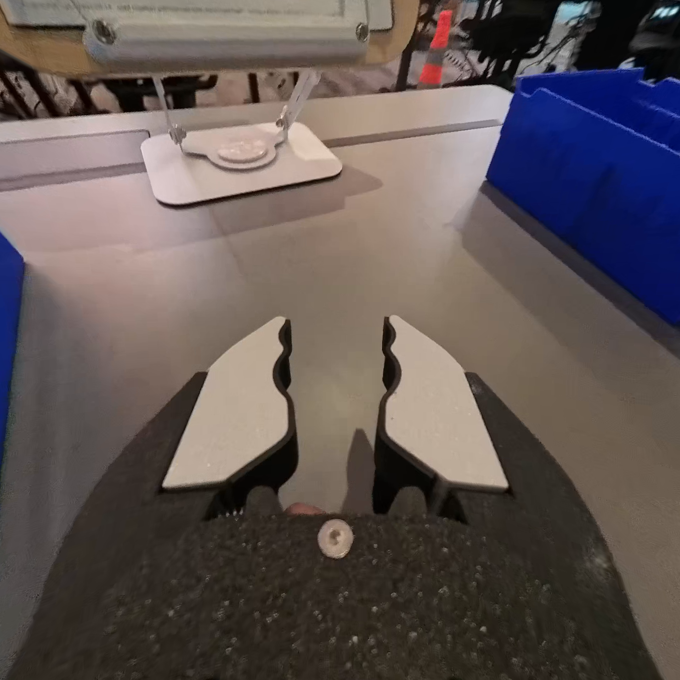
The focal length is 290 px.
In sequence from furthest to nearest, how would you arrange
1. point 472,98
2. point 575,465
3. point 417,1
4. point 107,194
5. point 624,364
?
point 472,98, point 107,194, point 417,1, point 624,364, point 575,465

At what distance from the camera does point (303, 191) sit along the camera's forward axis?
1.116ft

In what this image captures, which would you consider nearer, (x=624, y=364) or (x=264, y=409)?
(x=264, y=409)

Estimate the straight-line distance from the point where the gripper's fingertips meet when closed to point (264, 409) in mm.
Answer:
73

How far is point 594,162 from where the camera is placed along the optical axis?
263mm

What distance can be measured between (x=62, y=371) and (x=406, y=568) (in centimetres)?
25.2

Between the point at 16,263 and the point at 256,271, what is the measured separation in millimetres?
191

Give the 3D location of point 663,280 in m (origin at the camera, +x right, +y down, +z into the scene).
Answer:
(0.282, -0.052, 0.249)

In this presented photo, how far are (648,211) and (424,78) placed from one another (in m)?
1.68

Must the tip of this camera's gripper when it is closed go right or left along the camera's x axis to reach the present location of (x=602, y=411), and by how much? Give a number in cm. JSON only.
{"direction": "right", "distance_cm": 19.1}

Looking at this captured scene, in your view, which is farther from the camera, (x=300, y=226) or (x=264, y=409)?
(x=300, y=226)

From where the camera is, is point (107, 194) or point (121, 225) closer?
point (121, 225)

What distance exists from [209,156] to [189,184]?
58 mm

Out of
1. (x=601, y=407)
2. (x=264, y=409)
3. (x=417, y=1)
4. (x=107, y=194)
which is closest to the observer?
(x=264, y=409)

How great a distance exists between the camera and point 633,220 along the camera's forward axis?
0.25m

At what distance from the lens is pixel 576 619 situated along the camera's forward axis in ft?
0.13

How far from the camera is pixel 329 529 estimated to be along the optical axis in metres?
0.05

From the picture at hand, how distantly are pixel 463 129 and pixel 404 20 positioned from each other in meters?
0.26

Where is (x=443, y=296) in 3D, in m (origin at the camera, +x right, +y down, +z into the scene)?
(0.095, -0.040, 0.261)

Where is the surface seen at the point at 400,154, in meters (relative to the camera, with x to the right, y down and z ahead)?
(0.086, -0.266, 0.409)

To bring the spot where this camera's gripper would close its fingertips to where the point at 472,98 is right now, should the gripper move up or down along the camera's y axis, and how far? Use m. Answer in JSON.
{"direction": "up", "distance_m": 0.465}

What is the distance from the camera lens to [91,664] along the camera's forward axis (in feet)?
0.12

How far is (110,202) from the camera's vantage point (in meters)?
0.30

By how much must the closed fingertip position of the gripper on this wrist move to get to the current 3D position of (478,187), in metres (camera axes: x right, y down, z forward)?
(0.182, -0.189, 0.229)

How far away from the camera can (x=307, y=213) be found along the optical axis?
317mm

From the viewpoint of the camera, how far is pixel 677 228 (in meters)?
0.23

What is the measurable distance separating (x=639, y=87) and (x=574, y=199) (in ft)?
0.75
